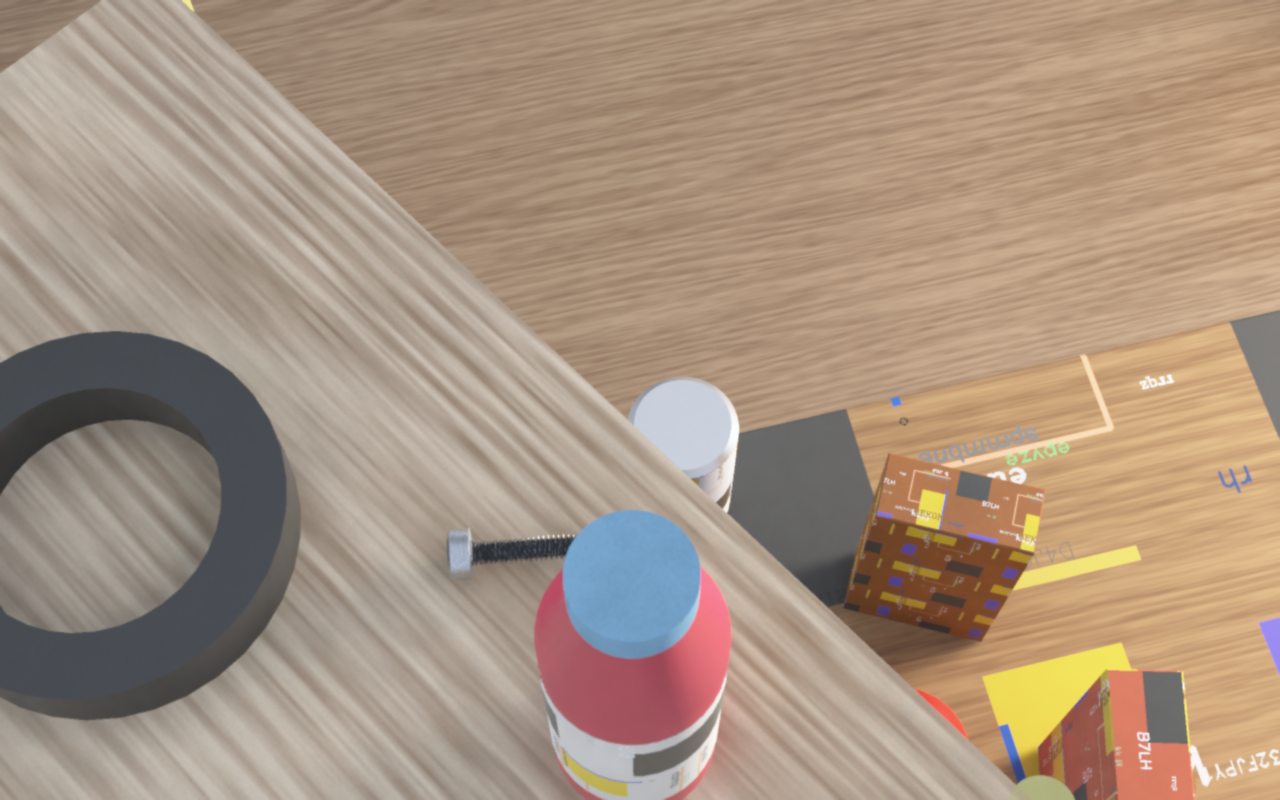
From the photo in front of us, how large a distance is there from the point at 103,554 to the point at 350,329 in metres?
0.10

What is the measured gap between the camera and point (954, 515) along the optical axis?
988 millimetres

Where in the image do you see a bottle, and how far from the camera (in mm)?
(633, 660), 399 mm

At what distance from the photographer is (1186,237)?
198.1cm

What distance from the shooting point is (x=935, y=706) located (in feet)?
3.45

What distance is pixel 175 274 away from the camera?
581 mm

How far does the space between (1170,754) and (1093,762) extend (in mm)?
52

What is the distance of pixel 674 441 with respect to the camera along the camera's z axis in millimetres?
1058

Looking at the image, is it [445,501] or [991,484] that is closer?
[445,501]

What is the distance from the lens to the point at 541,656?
1.389 feet

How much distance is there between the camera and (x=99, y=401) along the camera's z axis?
21.52 inches

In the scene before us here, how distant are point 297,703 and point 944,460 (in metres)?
0.73

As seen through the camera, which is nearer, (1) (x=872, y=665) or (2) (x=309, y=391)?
(1) (x=872, y=665)

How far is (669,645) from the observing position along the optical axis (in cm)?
39.4

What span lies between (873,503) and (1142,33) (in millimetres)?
1233

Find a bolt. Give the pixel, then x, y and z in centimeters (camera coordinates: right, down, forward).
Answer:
(496, 551), at (-4.2, 4.5, 53.2)

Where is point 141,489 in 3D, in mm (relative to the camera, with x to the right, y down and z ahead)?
(-153, 27, 551)

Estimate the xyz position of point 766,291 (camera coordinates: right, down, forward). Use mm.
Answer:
(138, -118, 1954)

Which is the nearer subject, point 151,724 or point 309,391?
point 151,724
